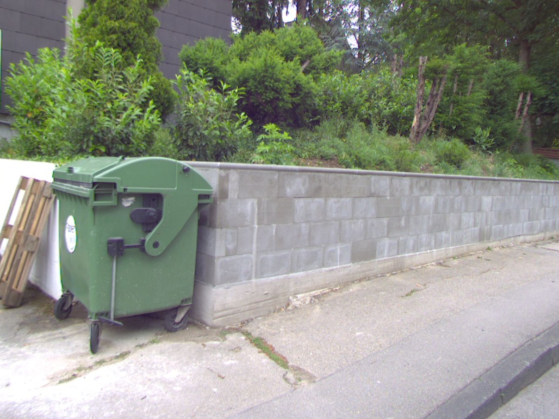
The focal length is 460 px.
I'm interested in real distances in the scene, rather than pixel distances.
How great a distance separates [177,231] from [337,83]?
743 cm

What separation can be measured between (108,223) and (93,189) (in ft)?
0.93

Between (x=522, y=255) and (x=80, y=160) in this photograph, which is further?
(x=522, y=255)

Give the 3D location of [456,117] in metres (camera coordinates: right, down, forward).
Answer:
(4.86, -2.45, 12.85)

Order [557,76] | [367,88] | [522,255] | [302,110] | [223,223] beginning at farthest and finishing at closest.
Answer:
[557,76] > [367,88] > [302,110] > [522,255] > [223,223]

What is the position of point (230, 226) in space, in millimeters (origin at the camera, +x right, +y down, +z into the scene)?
(-441, 144, 4125)

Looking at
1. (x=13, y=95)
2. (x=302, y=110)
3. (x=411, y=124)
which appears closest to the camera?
(x=13, y=95)

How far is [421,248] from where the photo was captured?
6459 millimetres

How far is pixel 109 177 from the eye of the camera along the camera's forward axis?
3.24 meters

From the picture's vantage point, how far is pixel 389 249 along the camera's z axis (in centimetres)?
596

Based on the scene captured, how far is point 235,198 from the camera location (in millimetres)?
4150

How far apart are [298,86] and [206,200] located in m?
4.07

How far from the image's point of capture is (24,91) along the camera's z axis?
267 inches

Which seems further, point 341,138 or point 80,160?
point 341,138

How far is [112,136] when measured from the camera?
4.77 m

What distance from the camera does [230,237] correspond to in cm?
414

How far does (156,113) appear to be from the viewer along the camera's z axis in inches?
203

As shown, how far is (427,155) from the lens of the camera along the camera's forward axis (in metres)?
10.5

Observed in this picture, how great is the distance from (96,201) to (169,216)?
22.2 inches

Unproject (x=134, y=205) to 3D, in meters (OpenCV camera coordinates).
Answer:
(-1.11, -0.03, 3.46)

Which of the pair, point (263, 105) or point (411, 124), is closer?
point (263, 105)

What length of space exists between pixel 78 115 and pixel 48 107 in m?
0.88

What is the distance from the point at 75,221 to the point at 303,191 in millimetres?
2217
